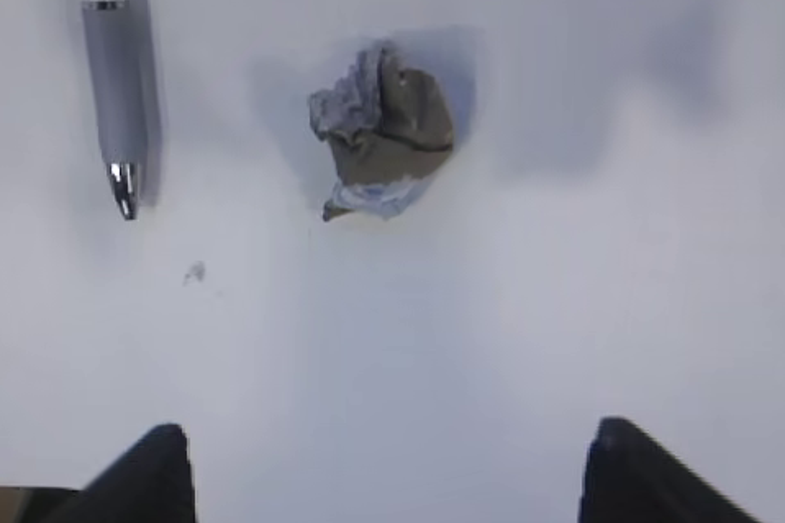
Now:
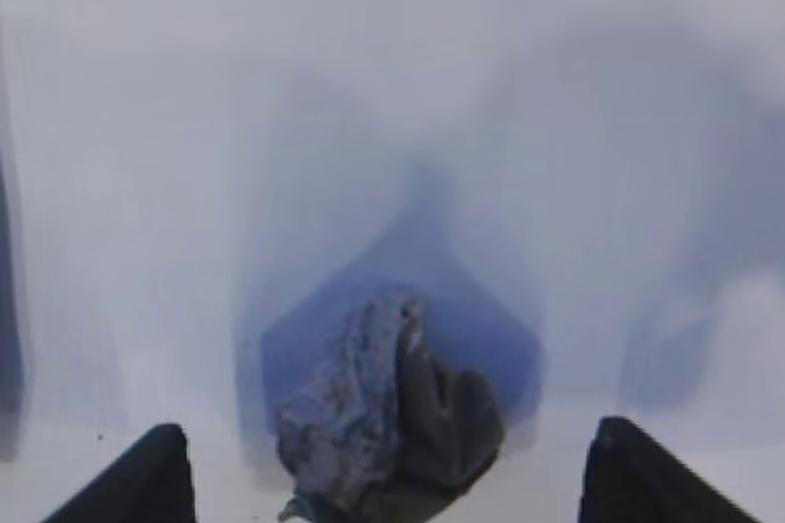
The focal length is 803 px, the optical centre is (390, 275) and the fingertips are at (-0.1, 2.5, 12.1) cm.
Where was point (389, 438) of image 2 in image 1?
[374, 111]
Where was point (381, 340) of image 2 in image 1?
[369, 66]
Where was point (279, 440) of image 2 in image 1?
[310, 116]
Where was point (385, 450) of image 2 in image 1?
[372, 116]
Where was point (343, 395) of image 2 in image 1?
[347, 95]
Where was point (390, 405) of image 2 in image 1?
[375, 95]
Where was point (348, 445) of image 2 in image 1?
[349, 111]
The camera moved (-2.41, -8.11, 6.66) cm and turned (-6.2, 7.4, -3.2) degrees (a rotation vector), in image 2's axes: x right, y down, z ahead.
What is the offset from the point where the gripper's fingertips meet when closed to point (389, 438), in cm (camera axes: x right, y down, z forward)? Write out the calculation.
Same point in image 1: (374, 111)
Lens distortion: small
Without the rotation = (374, 111) rotated by (6.2, -7.4, 3.2) degrees = (279, 12)
Parallax in y = 12 - 438 = -426 px
Pixels from centre = 12 - 275 = -263 px
Depth = (focal length · move down - pixels from centre · move ahead) / parallax = (803 · (-8.11) - (-263) · 6.66) / (-426) = (-6512.33 - (-1751.58)) / (-426) = -4760.75 / (-426) = 11.2 cm
Right of the camera = (x - centre x) · depth / focal length = (389 - 390) · 11.2 / 803 = 0.0 cm
Down from the camera = (y - centre y) · depth / focal length = (438 - 275) · 11.2 / 803 = 2.3 cm
Offset = (right, down, depth) - fingertips = (0.0, 2.3, 11.2) - (-0.1, 2.5, 12.1) = (0.1, -0.2, -0.9) cm
Between the fingers? yes
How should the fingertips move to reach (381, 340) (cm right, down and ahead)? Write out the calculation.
Same point in image 1: (369, 66)
Lens distortion: small
Without the rotation = (369, 66) rotated by (6.2, -7.4, 3.2) degrees = (276, -37)
Parallax in y = -37 - 340 = -377 px
Pixels from centre = -37 - 275 = -312 px
Depth = (focal length · move down - pixels from centre · move ahead) / parallax = (803 · (-8.11) - (-312) · 6.66) / (-377) = (-6512.33 - (-2077.92)) / (-377) = -4434.41 / (-377) = 11.8 cm
Right of the camera = (x - centre x) · depth / focal length = (381 - 390) · 11.8 / 803 = -0.1 cm
Down from the camera = (y - centre y) · depth / focal length = (340 - 275) · 11.8 / 803 = 1.0 cm
Offset = (right, down, depth) - fingertips = (-0.1, 1.0, 11.8) - (-0.1, 2.5, 12.1) = (0.0, -1.5, -0.3) cm
Between the fingers? maybe
